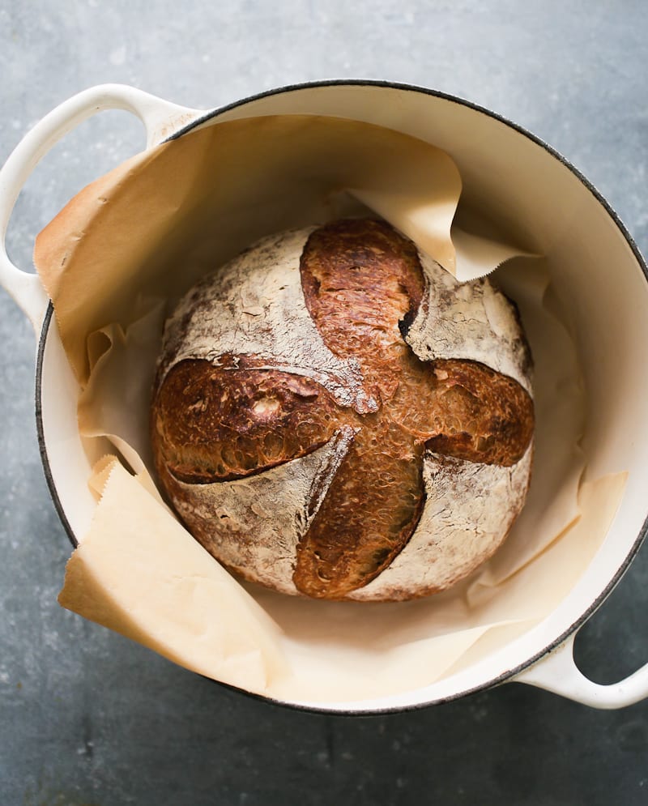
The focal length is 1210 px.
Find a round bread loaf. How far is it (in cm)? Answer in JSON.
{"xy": [345, 416], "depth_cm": 55.1}
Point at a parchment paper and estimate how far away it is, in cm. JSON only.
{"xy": [116, 371], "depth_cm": 60.5}
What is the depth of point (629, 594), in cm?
64.3
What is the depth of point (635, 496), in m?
0.56
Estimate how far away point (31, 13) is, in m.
0.65
